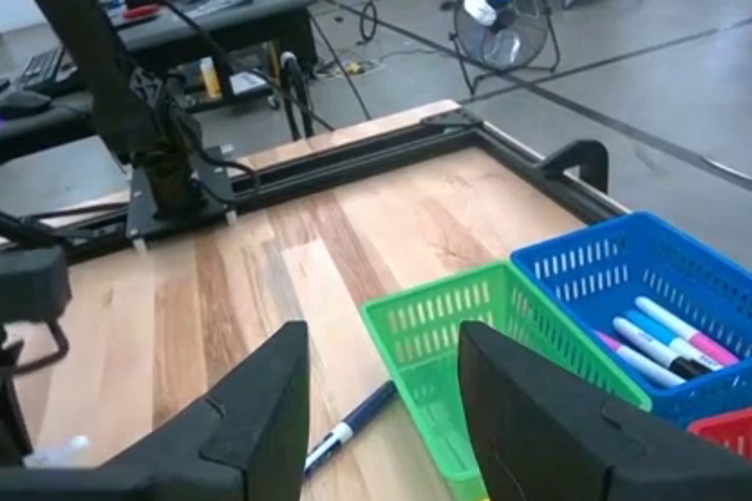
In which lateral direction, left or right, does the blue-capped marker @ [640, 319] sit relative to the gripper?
Right, as far as I can tell.
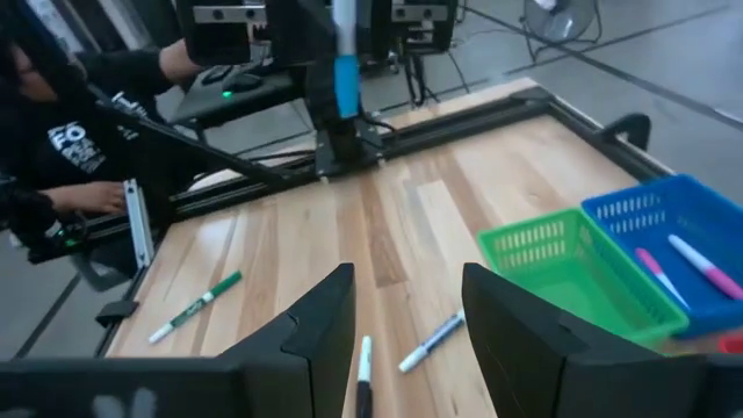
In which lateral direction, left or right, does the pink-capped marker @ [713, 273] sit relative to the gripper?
Right, as far as I can tell.
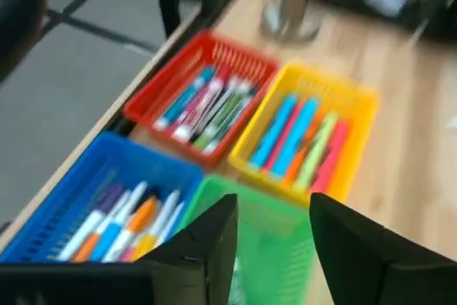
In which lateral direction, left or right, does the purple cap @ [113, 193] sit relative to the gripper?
Left, as far as I can tell.
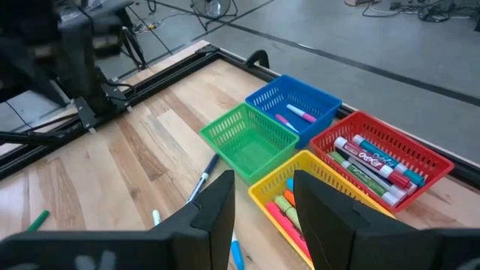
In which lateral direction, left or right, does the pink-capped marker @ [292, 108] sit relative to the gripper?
Right, as far as I can tell.
